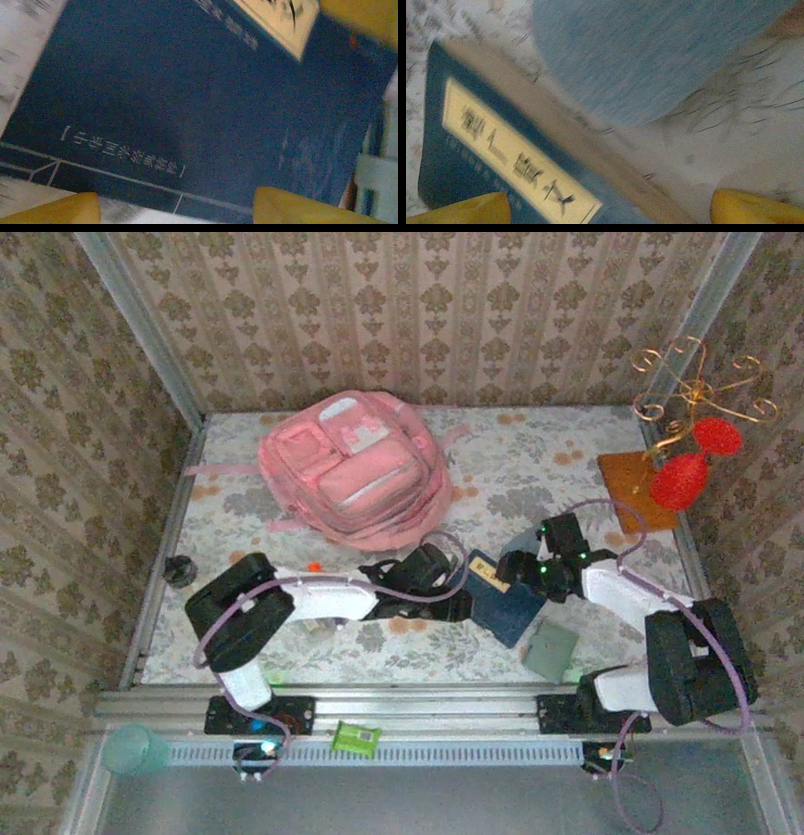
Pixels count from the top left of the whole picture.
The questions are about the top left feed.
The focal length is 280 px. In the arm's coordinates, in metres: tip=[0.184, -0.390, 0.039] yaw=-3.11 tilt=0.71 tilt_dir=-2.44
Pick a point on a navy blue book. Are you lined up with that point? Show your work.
Navy blue book: at (176, 85)
Where the gripper would land if it went straight down: (150, 189)
Offset right in the picture ≈ 0.008 m
Offset up in the picture ≈ 0.039 m
Picture right, in the arm's axes = (cos(yaw), sin(yaw)) = (cos(-3.11), sin(-3.11)) = (-1.000, -0.032)
Picture up, in the arm's axes = (-sin(yaw), cos(yaw)) = (0.032, -1.000)
Move = offset right × picture right + offset up × picture up = 0.008 × (-1.000, -0.032) + 0.039 × (0.032, -1.000) = (-0.007, -0.039) m
New position = tip + move = (0.184, -0.390) + (-0.007, -0.039) = (0.177, -0.429) m
Distance to move = √((-0.007)² + (-0.039)²) = 0.040 m
Lined up (within 0.02 m)? 0.040 ≥ 0.02, so no
